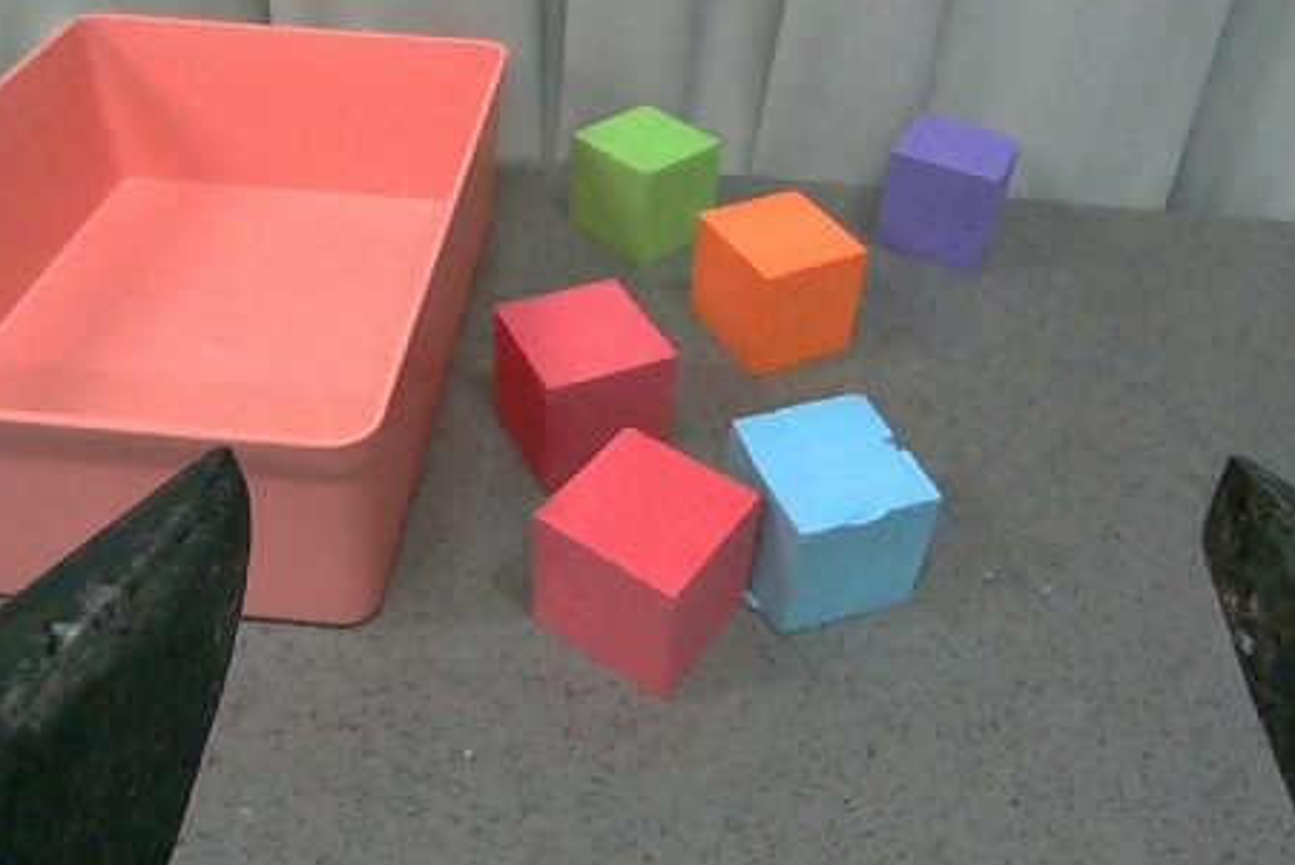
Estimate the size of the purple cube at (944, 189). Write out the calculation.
Real size ≈ 7.9 cm
Opposite edges: (924, 258), (963, 125)
Size in the image = √((963 - 924)² + (258 - 125)²) = 139 px
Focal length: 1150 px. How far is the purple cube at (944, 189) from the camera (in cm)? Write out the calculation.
Depth = focal length · real size / size in the image = 1150 · 7.9 / 139 = 65.4 cm
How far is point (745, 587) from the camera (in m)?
0.432
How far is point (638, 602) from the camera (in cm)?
38.5
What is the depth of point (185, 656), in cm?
8.5
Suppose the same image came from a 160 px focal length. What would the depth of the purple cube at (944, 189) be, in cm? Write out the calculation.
Depth = focal length · real size / size in the image = 160 · 7.9 / 139 = 9.1 cm
